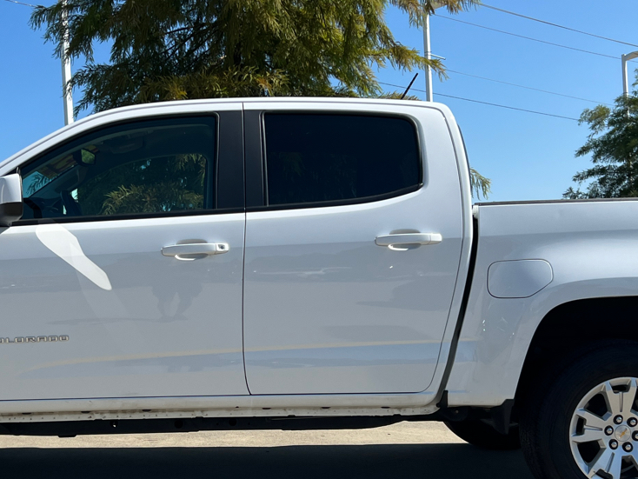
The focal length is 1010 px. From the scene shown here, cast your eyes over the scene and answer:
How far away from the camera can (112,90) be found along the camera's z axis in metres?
10.4

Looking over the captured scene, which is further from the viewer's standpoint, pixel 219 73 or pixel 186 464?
pixel 219 73

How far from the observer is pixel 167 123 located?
203 inches

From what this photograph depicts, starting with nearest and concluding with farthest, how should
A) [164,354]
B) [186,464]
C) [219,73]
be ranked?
[164,354] → [186,464] → [219,73]

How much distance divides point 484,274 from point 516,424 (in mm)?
1342

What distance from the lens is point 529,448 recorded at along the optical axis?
498 cm

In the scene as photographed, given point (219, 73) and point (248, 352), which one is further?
point (219, 73)

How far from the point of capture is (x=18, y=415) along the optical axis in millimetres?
4832

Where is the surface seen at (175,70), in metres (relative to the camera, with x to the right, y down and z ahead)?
(-1.47, -1.71, 10.26)

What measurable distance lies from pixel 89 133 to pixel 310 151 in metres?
1.13

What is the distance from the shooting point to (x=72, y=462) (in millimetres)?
6406

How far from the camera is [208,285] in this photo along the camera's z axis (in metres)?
4.82

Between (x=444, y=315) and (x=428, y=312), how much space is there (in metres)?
0.08

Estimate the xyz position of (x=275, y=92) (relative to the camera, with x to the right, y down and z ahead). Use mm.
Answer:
(-433, -1422, 9855)

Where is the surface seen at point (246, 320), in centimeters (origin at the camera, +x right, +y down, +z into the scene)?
(-35, 39, 484)

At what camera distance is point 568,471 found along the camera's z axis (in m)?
4.90

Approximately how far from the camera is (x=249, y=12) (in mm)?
9605

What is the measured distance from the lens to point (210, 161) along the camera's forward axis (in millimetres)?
5084

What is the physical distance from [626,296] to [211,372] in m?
2.02

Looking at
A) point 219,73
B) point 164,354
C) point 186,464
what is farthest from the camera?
point 219,73

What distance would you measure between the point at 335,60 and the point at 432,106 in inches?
204

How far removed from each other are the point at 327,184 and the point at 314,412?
1130mm
